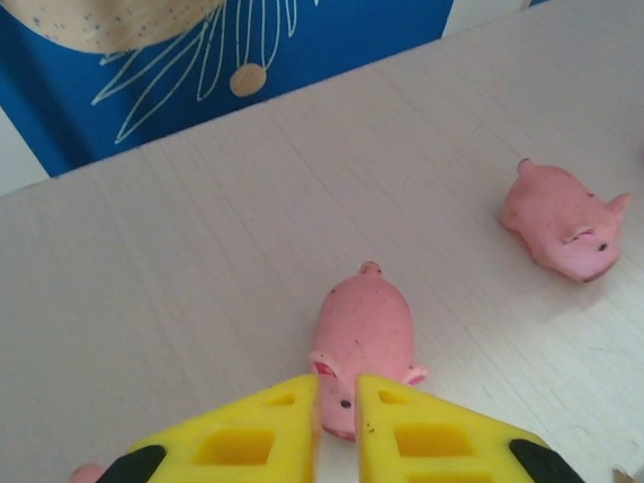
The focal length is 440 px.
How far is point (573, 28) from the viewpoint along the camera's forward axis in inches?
10.12

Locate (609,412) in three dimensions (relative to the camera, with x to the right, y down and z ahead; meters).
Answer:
(0.094, 0.056, 0.143)

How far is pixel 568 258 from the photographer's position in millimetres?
156

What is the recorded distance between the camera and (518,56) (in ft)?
0.783

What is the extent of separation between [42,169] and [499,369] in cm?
38.7

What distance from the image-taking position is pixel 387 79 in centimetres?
22.0

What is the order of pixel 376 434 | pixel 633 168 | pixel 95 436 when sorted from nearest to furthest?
pixel 376 434, pixel 95 436, pixel 633 168

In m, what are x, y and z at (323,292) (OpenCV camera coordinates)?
(0.001, 0.018, 0.158)

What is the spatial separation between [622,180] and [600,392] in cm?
10.3

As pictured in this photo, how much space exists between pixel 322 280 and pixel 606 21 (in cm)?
25.2

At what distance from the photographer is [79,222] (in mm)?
165

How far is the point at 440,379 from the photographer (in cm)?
14.5

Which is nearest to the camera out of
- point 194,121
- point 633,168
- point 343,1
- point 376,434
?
point 376,434

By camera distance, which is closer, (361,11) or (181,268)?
(181,268)

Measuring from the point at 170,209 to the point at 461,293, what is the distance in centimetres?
11.4

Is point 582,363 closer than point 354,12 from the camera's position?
Yes

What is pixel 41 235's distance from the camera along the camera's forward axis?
0.161m

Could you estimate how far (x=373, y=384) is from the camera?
0.278ft

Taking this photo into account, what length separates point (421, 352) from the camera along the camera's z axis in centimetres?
14.9

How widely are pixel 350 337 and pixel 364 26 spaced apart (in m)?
0.372

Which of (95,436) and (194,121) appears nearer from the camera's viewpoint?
(95,436)

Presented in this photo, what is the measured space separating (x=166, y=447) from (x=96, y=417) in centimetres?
8.4

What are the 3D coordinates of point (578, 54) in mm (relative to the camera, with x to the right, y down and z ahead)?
(145, -106, 244)
